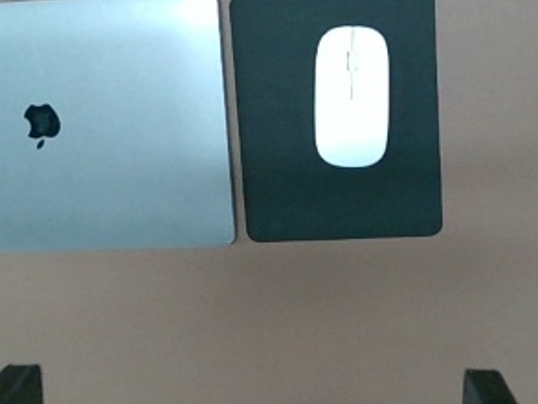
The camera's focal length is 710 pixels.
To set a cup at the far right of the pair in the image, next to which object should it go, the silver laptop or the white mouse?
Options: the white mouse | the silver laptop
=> the white mouse
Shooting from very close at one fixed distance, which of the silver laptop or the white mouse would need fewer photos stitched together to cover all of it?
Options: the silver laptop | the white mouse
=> the white mouse
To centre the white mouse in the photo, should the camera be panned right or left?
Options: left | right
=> right
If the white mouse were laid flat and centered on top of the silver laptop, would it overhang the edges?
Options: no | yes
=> no
